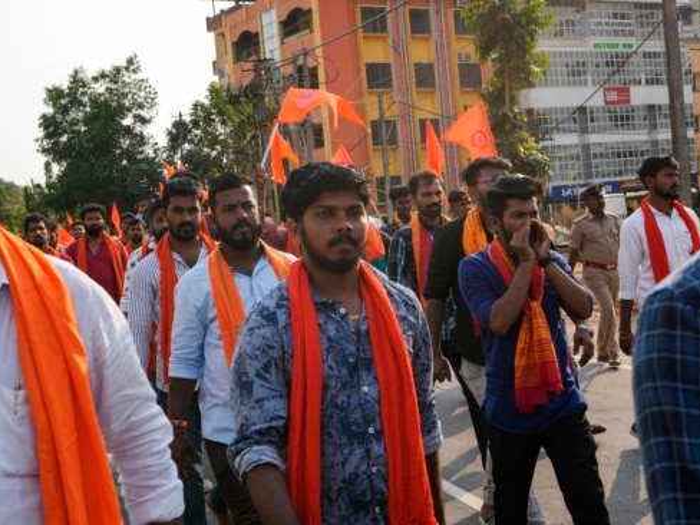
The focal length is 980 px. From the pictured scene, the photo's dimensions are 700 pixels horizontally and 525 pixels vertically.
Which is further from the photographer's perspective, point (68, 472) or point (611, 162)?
point (611, 162)

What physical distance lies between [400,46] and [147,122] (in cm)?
1399

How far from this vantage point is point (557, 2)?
2120 inches

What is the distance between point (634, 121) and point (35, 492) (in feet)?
191

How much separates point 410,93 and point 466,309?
4691 cm

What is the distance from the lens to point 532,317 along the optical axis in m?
4.42

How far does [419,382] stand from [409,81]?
48.7 metres

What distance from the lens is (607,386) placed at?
9.16 meters

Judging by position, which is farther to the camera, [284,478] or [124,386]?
[284,478]

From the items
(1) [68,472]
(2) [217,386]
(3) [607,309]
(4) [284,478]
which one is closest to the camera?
(1) [68,472]

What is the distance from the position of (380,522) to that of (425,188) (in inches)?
171

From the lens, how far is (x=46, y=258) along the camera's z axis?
2.66 m

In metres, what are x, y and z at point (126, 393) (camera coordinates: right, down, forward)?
(-0.60, 0.35, 2.60)

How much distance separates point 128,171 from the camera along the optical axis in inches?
1960

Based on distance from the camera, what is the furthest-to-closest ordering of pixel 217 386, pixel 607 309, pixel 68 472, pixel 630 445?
pixel 607 309, pixel 630 445, pixel 217 386, pixel 68 472

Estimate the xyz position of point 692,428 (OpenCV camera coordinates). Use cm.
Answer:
(49, 24, 140)

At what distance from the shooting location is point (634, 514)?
5.50m

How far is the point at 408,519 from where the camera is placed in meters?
3.17

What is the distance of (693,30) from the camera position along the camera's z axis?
3060 inches

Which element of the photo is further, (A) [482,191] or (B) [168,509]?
(A) [482,191]

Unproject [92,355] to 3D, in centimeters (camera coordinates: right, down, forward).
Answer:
(-68, 25, 257)

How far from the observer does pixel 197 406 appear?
5.60 metres

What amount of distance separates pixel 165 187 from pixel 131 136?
46.8 m
